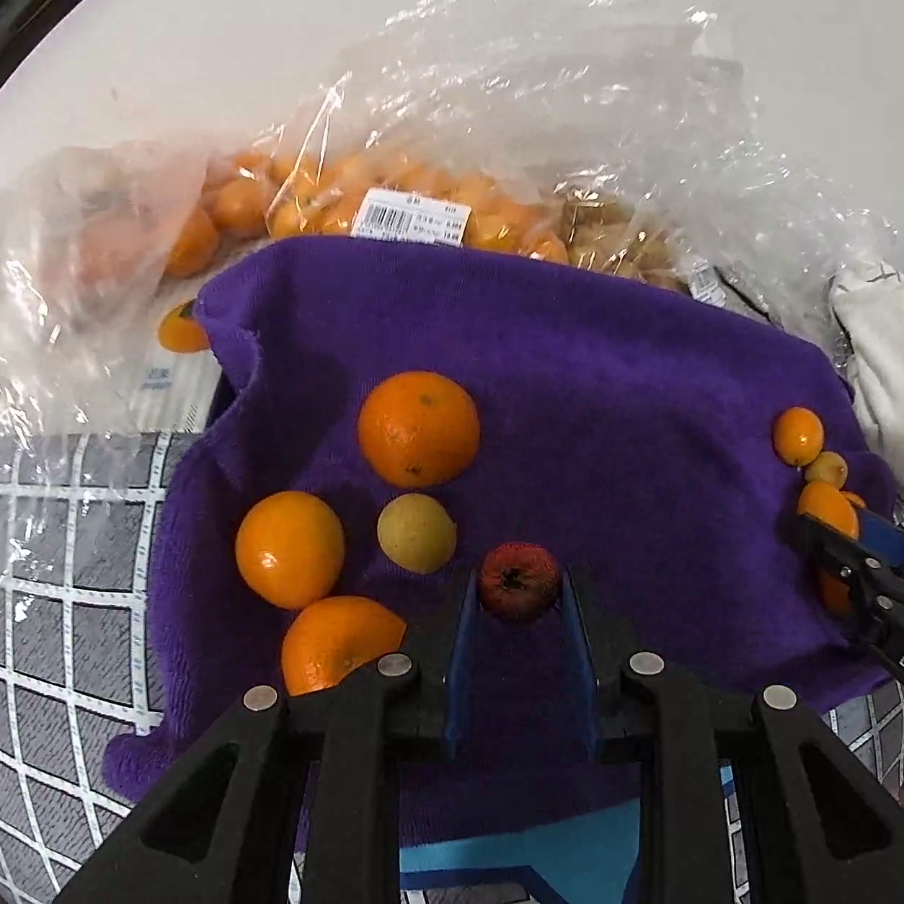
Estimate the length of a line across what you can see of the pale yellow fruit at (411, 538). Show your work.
Real size ≈ 2.3 cm
Opposite edges: (391, 559), (443, 507)
Size in pixels = sqrt((443 - 391)^2 + (559 - 507)^2) = 74 px
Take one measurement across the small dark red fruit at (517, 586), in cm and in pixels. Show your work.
Real size ≈ 2.2 cm
Opposite edges: (511, 622), (526, 544)
Size in pixels = sqrt((526 - 511)^2 + (622 - 544)^2) = 79 px
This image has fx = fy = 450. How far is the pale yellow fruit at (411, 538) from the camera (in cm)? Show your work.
Distance = focal length * real size / size in pixels = 450 * 2.3 / 74 = 14.0 cm
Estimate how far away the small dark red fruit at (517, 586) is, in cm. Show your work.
Distance = focal length * real size / size in pixels = 450 * 2.2 / 79 = 12.5 cm
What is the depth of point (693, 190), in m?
0.231
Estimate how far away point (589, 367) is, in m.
0.207
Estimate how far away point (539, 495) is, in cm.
16.7
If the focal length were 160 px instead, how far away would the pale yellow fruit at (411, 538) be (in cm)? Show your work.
Distance = focal length * real size / size in pixels = 160 * 2.3 / 74 = 5.0 cm
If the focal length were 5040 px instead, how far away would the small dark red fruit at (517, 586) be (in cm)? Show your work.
Distance = focal length * real size / size in pixels = 5040 * 2.2 / 79 = 140.4 cm
